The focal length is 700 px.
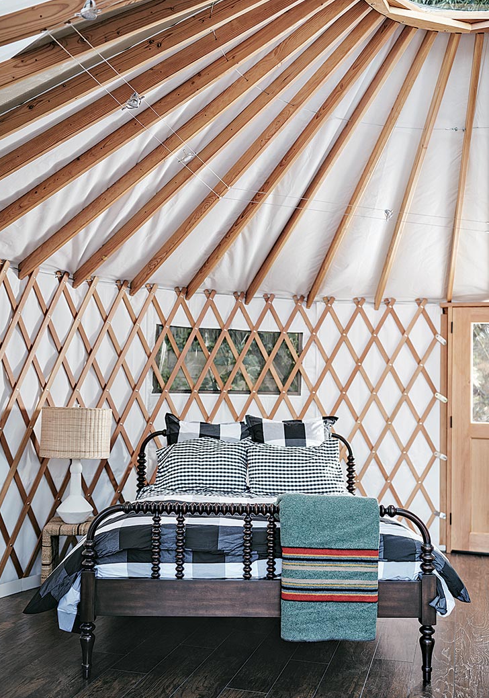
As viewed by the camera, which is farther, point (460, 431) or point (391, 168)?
point (460, 431)

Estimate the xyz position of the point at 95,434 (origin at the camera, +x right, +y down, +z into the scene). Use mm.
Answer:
(-887, 506, 4157)

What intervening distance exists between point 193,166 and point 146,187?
0.33 metres

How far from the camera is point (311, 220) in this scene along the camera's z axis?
4751mm

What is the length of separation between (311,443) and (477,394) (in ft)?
5.25

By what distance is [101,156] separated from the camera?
3408 mm

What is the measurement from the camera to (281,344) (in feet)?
18.3

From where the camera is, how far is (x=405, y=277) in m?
5.35

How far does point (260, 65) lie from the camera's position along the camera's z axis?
326 centimetres

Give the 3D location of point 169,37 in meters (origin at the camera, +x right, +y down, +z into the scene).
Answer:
(-0.31, -1.27, 2.84)

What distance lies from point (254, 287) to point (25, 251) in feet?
6.00

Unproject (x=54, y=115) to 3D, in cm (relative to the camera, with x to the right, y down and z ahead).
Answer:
(-83, -103, 306)

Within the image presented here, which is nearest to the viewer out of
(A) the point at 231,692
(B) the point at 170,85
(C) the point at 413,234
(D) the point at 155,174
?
(A) the point at 231,692

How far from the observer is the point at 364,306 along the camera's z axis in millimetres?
5651

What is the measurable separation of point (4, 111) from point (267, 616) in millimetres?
2415

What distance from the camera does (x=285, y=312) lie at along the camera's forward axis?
563 cm

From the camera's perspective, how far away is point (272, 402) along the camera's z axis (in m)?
5.56

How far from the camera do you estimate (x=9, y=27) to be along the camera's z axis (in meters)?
2.25

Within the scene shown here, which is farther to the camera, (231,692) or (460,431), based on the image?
(460,431)

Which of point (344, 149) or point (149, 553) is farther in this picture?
point (344, 149)

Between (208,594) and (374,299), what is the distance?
323cm

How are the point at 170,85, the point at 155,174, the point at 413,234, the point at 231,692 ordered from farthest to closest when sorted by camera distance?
the point at 413,234, the point at 155,174, the point at 170,85, the point at 231,692

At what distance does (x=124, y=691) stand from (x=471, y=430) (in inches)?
142
